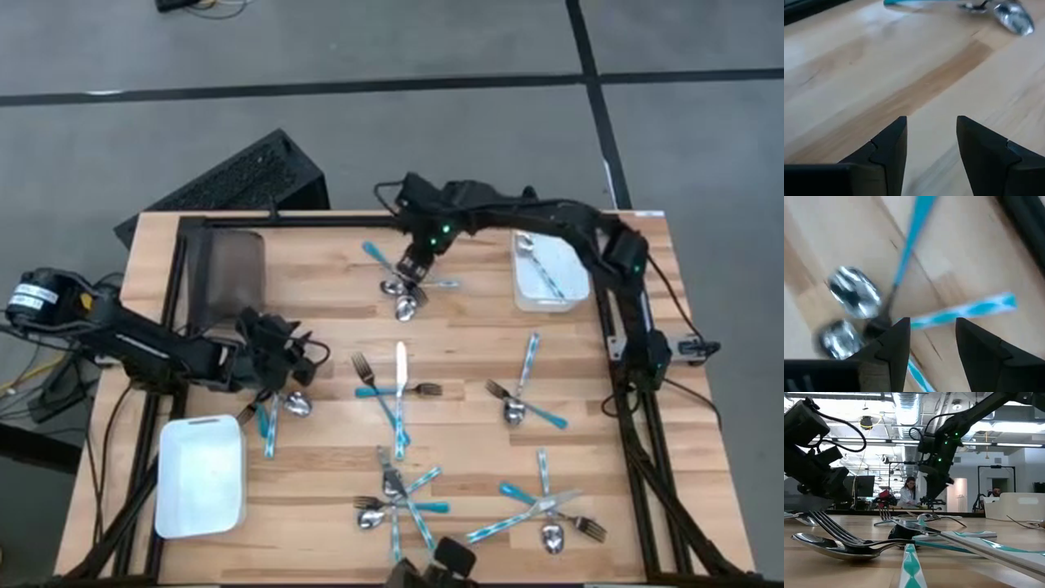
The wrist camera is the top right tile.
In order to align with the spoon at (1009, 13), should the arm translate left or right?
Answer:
Right, judging by the image.
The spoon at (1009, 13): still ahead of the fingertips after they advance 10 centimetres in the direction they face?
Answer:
Yes.
